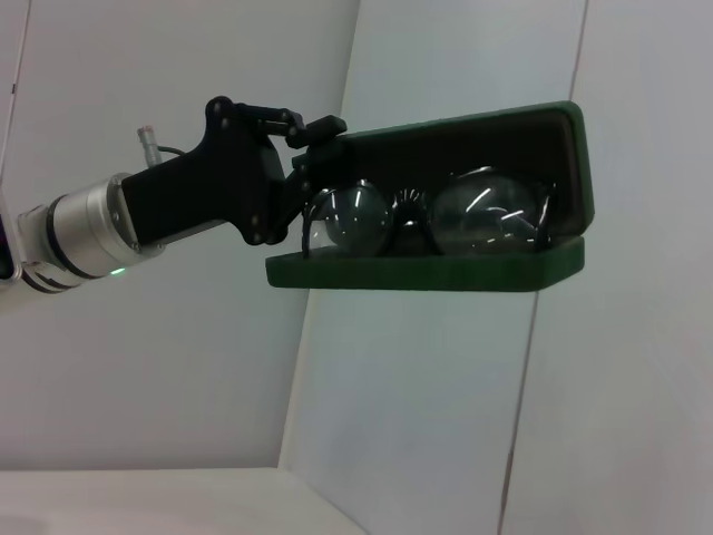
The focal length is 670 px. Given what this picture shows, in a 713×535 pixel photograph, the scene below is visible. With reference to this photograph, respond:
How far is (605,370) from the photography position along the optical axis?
0.526 metres

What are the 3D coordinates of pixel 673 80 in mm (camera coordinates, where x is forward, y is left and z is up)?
(511, -232, 142)

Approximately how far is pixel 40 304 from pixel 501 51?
1.836 feet

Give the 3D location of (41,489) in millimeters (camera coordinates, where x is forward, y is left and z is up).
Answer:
(709, 336, -229)

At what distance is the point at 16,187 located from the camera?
725 millimetres

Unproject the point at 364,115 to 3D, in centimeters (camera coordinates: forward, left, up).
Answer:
(87.5, -0.1, 20.0)

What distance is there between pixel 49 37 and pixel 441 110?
1.401 feet

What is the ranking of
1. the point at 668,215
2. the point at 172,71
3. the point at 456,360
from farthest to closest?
the point at 172,71
the point at 456,360
the point at 668,215

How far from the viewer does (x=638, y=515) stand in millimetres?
487

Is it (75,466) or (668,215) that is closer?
(668,215)

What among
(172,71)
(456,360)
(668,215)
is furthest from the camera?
(172,71)

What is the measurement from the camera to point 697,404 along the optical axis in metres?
0.463

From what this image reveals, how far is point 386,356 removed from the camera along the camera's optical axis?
76.5 cm

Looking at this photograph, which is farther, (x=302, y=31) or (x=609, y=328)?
(x=302, y=31)

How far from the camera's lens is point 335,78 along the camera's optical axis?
0.919 metres

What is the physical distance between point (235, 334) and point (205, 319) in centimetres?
4.6

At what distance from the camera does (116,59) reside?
765mm

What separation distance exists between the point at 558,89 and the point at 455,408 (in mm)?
313

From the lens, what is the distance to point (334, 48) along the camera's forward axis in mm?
914

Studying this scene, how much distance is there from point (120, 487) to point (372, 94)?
55.6 cm

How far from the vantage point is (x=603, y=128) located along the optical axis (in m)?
0.559

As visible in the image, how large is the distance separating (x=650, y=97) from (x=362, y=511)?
1.699ft

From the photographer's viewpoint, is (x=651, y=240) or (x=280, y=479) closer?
(x=651, y=240)
